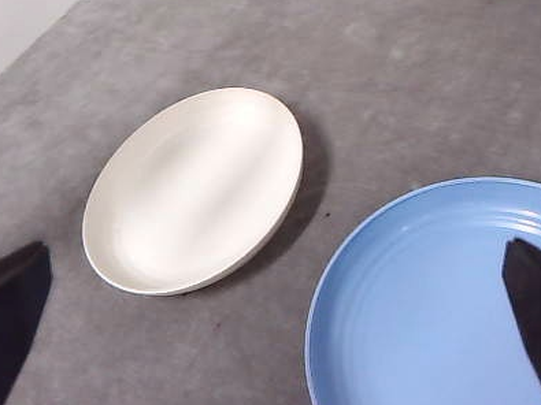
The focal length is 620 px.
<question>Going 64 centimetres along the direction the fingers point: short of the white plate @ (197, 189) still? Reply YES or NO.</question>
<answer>NO</answer>
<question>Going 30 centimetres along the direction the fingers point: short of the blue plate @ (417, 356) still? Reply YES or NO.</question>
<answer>NO</answer>
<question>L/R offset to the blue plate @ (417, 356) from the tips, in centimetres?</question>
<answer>right 8.1 centimetres</answer>
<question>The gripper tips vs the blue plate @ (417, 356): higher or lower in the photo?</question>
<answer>higher</answer>
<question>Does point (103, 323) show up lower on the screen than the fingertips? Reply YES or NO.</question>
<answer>YES</answer>
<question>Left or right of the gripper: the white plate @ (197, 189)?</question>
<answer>left</answer>
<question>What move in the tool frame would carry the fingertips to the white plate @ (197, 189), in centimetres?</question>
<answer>left 6.7 centimetres; down 17.9 centimetres; forward 35.9 centimetres</answer>
